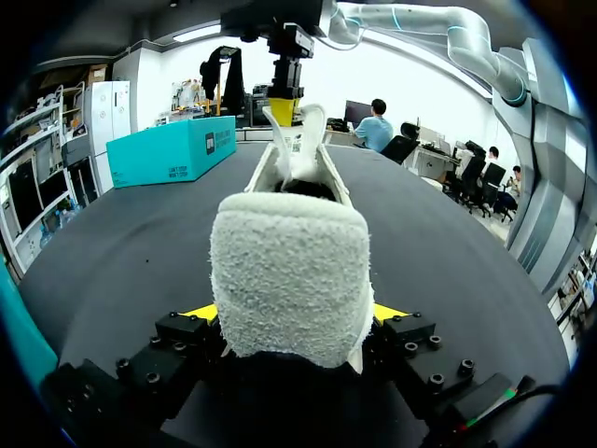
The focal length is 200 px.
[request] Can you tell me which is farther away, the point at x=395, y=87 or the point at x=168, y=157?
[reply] point at x=395, y=87
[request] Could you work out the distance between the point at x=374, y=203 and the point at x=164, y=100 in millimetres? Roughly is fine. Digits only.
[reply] 3889
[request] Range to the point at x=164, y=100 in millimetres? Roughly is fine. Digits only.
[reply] 2333
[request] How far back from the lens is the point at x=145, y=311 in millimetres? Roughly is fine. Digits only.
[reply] 121
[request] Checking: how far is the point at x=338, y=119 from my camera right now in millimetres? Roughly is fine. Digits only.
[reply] 2442
